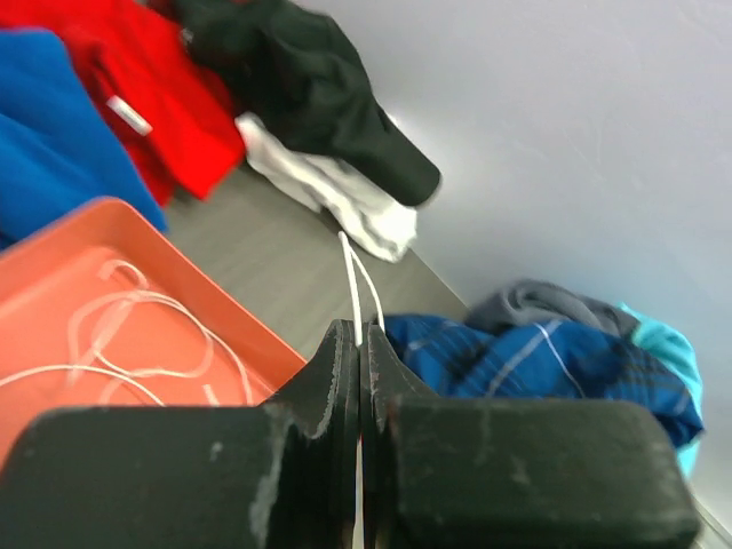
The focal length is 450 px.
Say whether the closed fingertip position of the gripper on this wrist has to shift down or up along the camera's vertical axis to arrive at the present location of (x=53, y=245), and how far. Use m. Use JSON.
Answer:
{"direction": "up", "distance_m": 0.038}

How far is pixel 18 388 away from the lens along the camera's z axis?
0.863 feet

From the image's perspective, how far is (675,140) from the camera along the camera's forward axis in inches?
15.17

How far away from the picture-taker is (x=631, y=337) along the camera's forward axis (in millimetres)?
390

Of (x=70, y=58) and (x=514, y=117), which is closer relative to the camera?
(x=70, y=58)

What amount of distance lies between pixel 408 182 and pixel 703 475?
0.53 m

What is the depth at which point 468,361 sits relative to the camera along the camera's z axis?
0.36 metres

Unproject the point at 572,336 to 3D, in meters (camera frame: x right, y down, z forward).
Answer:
(0.169, 0.049, 0.369)

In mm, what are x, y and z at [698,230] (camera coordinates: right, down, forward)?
(309, -43, 414)

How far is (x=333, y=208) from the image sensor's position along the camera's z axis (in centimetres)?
43.3

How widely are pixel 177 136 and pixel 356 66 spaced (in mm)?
156

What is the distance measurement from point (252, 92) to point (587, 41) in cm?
28.8

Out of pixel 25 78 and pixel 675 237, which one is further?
pixel 675 237

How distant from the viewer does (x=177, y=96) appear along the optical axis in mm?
366

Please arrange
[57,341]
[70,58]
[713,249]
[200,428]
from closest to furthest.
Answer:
[200,428], [57,341], [70,58], [713,249]

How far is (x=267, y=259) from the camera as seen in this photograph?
0.40 metres

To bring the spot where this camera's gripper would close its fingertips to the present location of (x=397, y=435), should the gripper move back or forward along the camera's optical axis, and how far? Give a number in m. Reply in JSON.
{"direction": "back", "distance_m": 0.115}

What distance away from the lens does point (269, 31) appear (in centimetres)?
31.6

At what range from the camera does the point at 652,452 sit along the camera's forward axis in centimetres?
3.2

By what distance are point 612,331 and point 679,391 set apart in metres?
0.07

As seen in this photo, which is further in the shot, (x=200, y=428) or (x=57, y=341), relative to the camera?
(x=57, y=341)

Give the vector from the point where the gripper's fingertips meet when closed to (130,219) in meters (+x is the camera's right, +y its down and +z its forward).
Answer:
(-0.154, -0.057, 0.148)

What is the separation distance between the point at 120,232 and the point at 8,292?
0.07 metres

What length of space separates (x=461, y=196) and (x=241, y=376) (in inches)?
12.39

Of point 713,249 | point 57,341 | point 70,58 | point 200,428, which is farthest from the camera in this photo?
point 713,249

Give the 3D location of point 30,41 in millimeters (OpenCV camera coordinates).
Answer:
(-225, -157, 297)

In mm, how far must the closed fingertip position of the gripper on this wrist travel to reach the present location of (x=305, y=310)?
257
